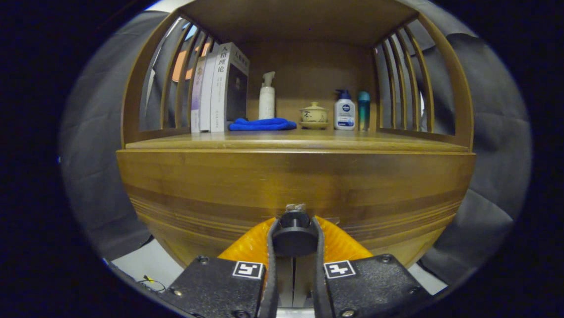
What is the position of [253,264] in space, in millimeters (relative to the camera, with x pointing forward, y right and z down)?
(63, -16, 61)

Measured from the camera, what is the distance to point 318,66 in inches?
16.51

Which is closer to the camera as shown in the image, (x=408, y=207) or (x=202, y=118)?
(x=408, y=207)

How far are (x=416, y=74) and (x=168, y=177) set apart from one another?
0.49 metres

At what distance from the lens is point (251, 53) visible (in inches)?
16.69

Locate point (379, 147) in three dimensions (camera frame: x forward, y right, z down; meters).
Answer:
(0.116, 0.081, -0.011)

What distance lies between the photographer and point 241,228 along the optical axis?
0.14 meters

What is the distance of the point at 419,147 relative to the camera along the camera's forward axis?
0.11 metres

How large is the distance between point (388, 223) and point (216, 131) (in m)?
0.37

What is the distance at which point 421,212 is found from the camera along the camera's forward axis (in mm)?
121

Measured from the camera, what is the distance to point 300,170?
12.4 cm

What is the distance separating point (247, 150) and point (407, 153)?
14.0 centimetres

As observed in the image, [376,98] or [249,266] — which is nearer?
[249,266]

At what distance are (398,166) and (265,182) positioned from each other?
11.8cm

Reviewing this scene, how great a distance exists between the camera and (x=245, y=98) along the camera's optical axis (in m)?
0.46

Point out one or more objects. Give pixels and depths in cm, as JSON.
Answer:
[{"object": "desk", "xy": [298, 142], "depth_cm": 12.6}, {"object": "saucer", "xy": [314, 125], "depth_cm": 39.4}, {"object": "white spray bottle", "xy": [267, 97], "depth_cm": 41.7}, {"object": "drawer", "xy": [293, 184], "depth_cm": 12.8}, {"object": "white pump bottle", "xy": [344, 111], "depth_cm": 40.9}, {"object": "folded blue cloth", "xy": [262, 124], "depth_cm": 33.9}]

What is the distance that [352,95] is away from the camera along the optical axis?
42.9 cm
